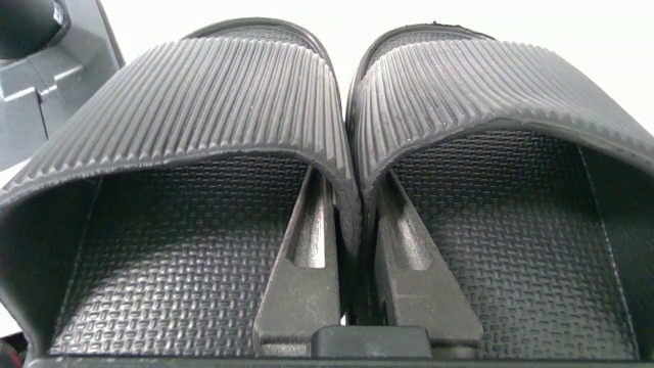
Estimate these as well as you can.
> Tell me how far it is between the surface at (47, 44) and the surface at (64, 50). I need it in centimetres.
1.6
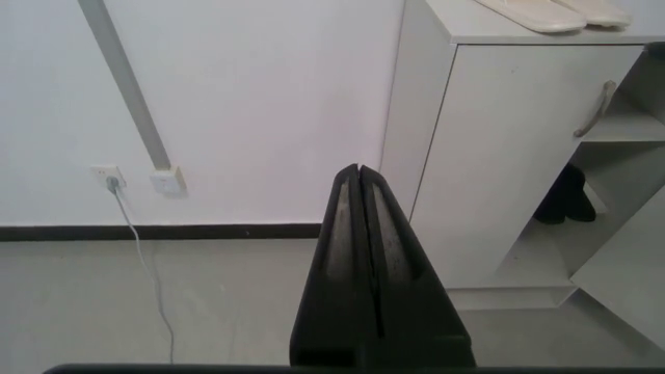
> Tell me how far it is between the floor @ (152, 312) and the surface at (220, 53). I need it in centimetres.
77.4
